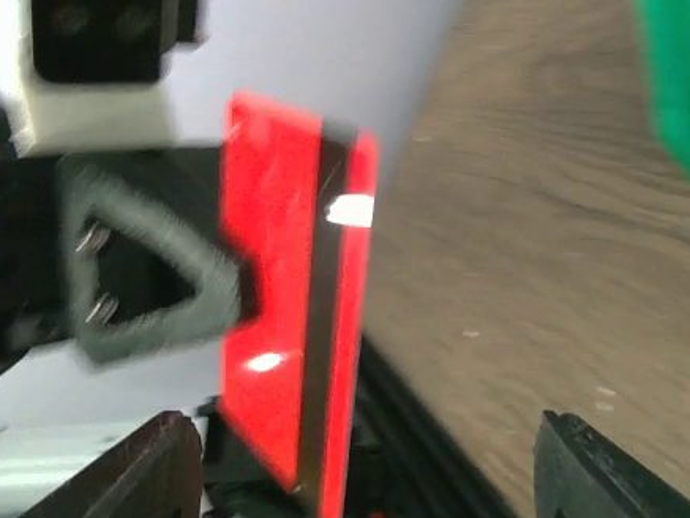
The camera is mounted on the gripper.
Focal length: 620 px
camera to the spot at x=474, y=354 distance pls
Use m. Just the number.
0.449
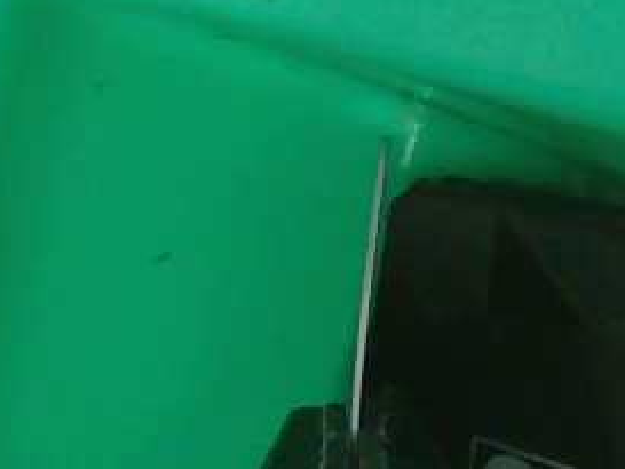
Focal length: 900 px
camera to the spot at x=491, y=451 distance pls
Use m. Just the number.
0.099
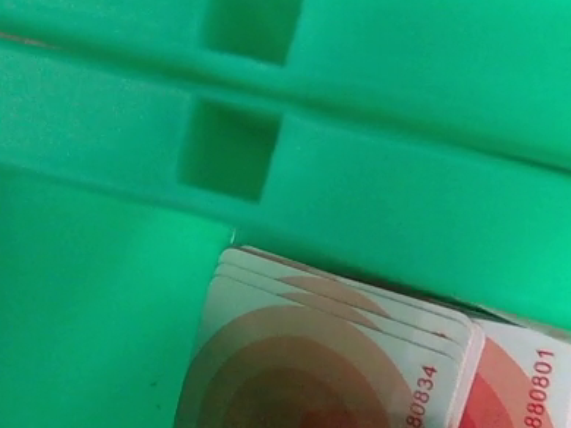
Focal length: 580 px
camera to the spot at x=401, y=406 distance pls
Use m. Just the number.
0.094
